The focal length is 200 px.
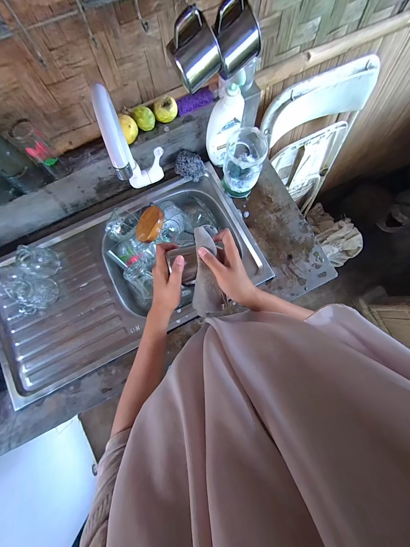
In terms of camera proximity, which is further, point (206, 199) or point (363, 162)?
point (363, 162)

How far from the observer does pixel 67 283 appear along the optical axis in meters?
0.635

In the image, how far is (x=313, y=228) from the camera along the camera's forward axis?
1281 millimetres

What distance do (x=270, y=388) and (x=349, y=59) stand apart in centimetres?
100.7

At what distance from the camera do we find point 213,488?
13.7 centimetres

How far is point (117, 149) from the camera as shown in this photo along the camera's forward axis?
280 millimetres

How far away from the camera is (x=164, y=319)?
36.3cm

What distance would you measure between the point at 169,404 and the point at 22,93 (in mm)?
632

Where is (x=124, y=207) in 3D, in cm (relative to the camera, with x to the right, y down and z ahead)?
(-23.6, -19.1, 59.7)

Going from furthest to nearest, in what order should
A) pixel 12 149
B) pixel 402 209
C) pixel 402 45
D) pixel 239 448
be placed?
pixel 402 209
pixel 402 45
pixel 12 149
pixel 239 448

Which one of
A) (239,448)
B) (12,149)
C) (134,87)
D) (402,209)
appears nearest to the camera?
(239,448)

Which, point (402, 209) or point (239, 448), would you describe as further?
point (402, 209)

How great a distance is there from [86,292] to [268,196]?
0.599m

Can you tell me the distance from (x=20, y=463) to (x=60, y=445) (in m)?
0.209

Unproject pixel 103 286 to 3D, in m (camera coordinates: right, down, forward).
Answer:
(-0.286, 0.036, 0.573)

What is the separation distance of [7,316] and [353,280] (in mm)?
1905

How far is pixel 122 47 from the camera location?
1.367 feet

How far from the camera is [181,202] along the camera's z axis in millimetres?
671

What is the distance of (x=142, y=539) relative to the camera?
5.65 inches

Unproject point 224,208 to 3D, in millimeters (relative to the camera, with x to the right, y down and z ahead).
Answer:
(58, -194, 611)

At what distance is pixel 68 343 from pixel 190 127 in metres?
0.669

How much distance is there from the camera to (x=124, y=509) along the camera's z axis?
16.3 centimetres

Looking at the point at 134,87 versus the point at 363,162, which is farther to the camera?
the point at 363,162
